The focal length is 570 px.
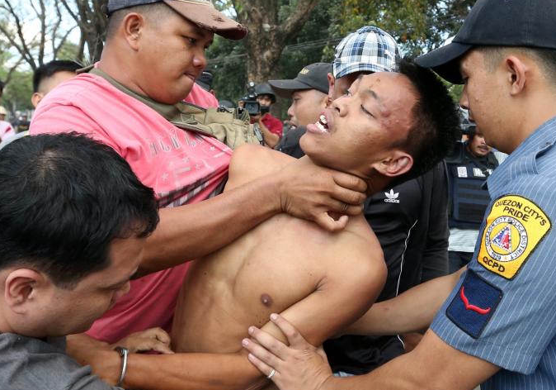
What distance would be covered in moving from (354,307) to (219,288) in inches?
17.4

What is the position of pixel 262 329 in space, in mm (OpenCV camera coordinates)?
(-47, 417, 1756)

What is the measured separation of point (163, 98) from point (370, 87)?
728mm

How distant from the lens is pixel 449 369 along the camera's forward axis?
1424 millimetres

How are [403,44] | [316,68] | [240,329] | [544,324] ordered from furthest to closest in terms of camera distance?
[403,44] > [316,68] > [240,329] > [544,324]

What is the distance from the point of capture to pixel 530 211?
4.34ft

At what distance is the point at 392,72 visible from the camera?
204 centimetres

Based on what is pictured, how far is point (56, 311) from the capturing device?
133cm

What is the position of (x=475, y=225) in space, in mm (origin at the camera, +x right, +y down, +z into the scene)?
(1627, 255, 4636)

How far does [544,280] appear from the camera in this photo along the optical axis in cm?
130

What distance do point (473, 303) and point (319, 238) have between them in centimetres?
59

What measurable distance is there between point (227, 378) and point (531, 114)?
45.8 inches

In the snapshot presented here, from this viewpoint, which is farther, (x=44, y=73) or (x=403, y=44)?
(x=403, y=44)

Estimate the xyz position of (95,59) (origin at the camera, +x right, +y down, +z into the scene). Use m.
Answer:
(-3.86, -2.85, 12.10)

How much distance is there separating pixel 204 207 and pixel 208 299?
12.5 inches

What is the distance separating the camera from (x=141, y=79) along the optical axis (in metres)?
1.98

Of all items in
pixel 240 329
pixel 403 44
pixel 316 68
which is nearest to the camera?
pixel 240 329

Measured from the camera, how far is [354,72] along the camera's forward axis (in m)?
2.71

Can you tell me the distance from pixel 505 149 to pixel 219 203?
0.90 metres

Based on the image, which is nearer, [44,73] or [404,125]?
[404,125]

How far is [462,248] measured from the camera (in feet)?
15.1

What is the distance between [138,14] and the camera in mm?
1956

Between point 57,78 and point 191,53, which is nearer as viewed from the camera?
point 191,53
